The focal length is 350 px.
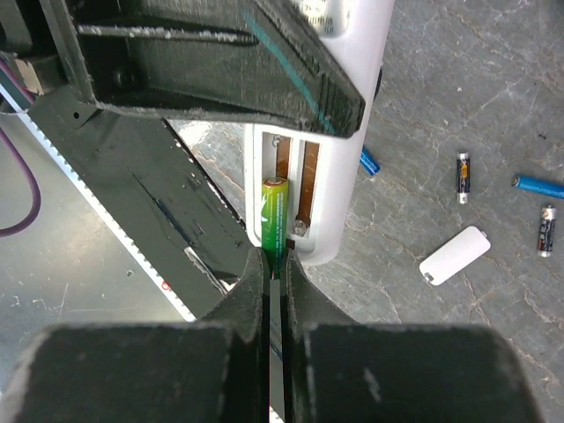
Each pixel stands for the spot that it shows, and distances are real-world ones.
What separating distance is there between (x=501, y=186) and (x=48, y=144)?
1.426ft

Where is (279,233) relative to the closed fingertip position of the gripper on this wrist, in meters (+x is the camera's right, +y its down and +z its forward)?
(0.002, -0.009, -0.010)

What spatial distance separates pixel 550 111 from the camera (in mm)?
261

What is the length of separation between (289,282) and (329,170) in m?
0.040

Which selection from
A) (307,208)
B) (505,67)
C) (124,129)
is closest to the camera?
(307,208)

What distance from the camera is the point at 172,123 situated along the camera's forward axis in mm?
326

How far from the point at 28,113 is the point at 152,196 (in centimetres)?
15.4

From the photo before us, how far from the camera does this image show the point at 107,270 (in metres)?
0.389

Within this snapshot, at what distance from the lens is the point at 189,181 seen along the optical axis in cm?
33.8

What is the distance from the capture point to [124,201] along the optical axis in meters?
0.358

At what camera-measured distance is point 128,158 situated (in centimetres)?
34.3

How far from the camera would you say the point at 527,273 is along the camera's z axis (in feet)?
0.982

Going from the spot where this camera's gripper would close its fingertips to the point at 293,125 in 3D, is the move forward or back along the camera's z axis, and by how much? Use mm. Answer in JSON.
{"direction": "back", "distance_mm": 48}

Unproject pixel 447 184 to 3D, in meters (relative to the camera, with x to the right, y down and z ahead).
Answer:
(0.142, -0.023, 0.292)

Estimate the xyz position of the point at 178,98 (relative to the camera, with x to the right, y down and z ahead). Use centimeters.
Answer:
(-3.3, -3.6, 11.0)

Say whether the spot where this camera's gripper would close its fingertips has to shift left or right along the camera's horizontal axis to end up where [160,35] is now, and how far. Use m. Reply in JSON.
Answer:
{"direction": "left", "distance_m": 0.031}

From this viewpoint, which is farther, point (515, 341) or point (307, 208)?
point (307, 208)

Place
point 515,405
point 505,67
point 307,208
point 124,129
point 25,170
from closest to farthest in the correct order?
point 515,405, point 307,208, point 505,67, point 124,129, point 25,170

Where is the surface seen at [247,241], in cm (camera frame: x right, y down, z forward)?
(-3.3, 2.9, 34.5)

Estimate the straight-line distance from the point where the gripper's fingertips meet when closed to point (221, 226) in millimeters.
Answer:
204

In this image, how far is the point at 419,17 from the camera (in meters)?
0.260

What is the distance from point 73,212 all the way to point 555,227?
466mm

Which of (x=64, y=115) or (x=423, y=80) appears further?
(x=64, y=115)

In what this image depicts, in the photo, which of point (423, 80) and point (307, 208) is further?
point (423, 80)

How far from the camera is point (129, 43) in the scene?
0.105 meters

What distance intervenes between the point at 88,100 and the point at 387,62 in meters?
0.237

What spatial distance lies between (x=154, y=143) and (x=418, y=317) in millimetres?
307
